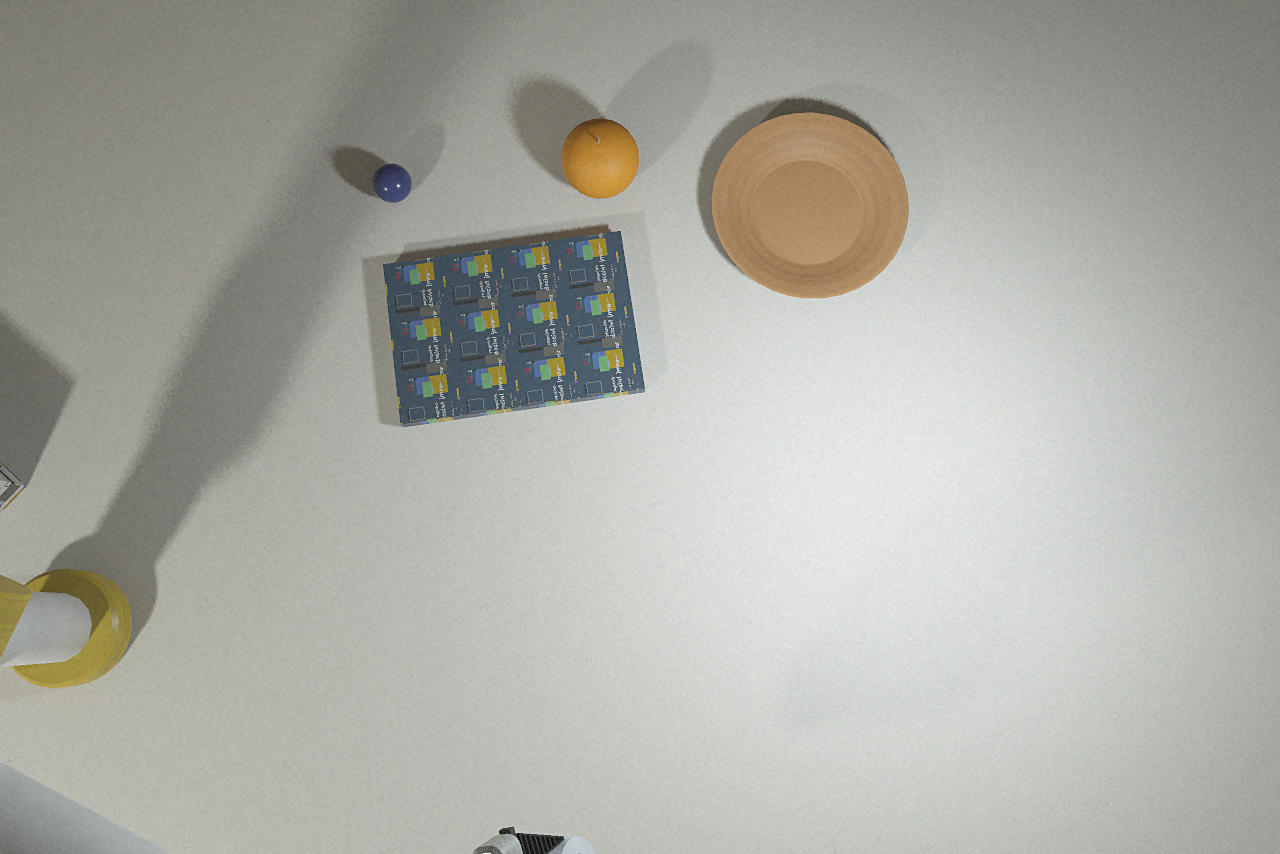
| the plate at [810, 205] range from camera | 1078 mm |
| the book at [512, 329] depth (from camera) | 1039 mm |
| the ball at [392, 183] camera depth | 1046 mm |
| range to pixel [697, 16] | 1122 mm |
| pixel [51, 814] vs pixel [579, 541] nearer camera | Pixel [51, 814] |
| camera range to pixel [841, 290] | 1041 mm |
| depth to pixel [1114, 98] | 1105 mm |
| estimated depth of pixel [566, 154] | 1031 mm |
